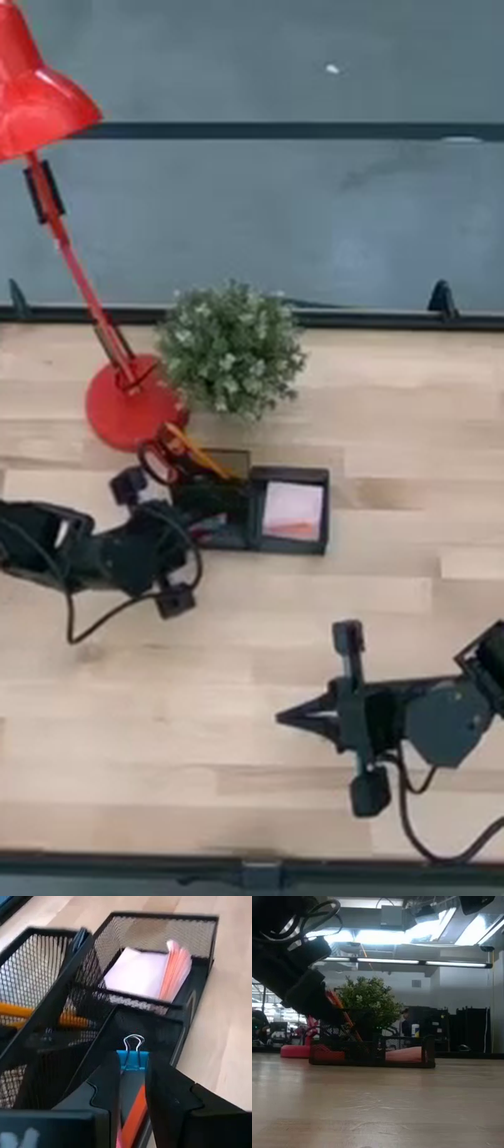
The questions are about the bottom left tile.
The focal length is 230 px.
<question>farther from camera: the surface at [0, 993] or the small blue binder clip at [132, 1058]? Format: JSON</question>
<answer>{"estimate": "surface at [0, 993]"}</answer>
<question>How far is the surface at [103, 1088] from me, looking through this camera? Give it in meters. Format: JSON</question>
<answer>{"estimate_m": 0.068}</answer>
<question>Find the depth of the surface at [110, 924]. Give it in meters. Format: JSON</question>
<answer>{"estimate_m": 0.228}</answer>
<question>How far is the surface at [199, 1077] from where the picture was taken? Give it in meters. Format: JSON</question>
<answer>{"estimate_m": 0.172}</answer>
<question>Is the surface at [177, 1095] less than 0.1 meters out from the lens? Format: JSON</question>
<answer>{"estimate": true}</answer>
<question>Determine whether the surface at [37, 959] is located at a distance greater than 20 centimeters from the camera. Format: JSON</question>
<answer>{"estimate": false}</answer>
